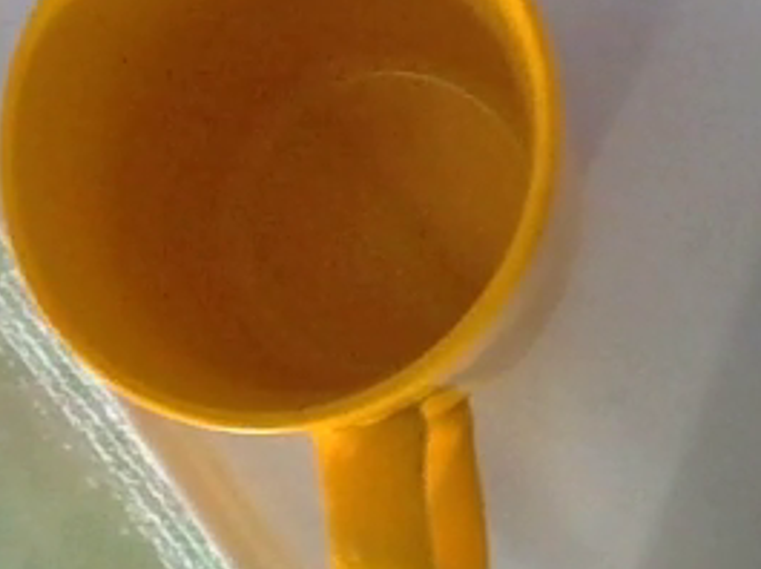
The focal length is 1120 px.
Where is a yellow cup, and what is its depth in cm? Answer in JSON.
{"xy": [279, 150], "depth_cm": 24.8}
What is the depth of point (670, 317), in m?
0.23
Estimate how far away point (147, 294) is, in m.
0.19
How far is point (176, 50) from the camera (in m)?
0.19
